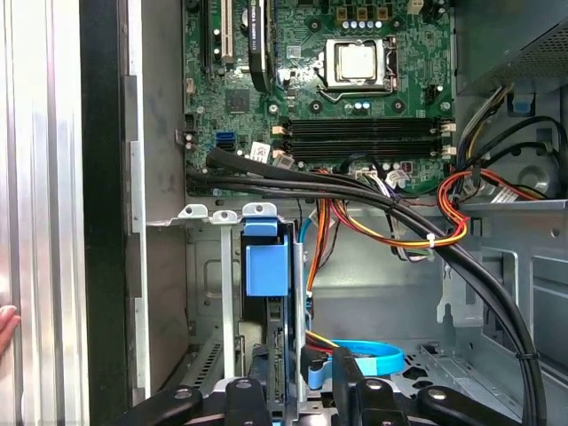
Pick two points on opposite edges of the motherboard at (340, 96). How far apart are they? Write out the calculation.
Physical size ≈ 24.4 cm
Edges: (185, 96), (451, 96)
Apparent size = 451 - 185 = 266 px
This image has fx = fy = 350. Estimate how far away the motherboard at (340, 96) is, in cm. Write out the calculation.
Depth = focal length * physical size / apparent size = 350 * 24.4 / 266 = 32.1 cm
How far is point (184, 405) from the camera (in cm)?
9.9
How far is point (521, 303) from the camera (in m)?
0.228
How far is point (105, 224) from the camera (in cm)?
16.2
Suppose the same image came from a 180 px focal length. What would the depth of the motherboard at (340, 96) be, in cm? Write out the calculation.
Depth = focal length * physical size / apparent size = 180 * 24.4 / 266 = 16.5 cm
